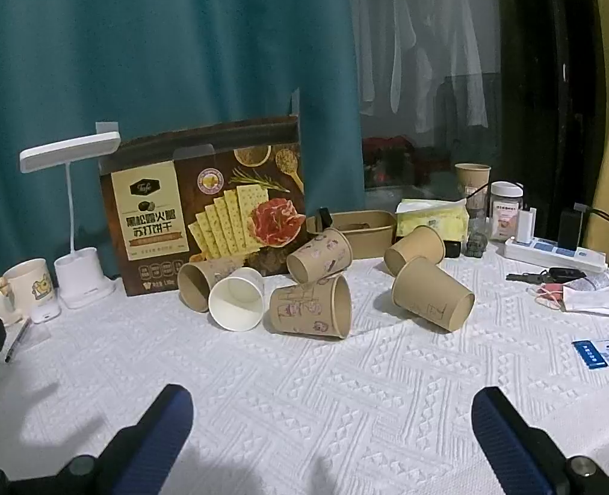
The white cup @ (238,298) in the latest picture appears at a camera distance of 464 millimeters.
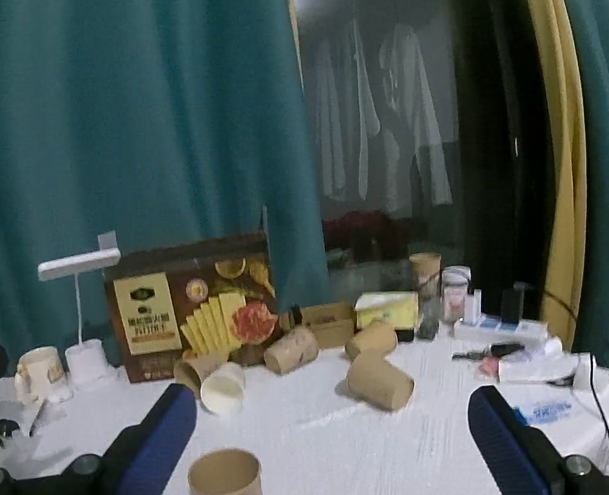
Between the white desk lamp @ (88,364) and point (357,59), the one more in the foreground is the white desk lamp @ (88,364).
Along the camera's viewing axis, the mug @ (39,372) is 582 millimeters out.
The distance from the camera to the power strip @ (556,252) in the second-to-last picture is 520 millimeters.
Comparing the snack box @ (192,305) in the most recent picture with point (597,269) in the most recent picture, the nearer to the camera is the snack box @ (192,305) in the most recent picture.
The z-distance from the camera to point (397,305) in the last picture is 700 millimeters.
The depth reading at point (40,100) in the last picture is 610 millimeters.
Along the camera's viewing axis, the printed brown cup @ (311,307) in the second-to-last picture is 406 millimeters out.
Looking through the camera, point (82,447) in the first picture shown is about 272 millimeters away.
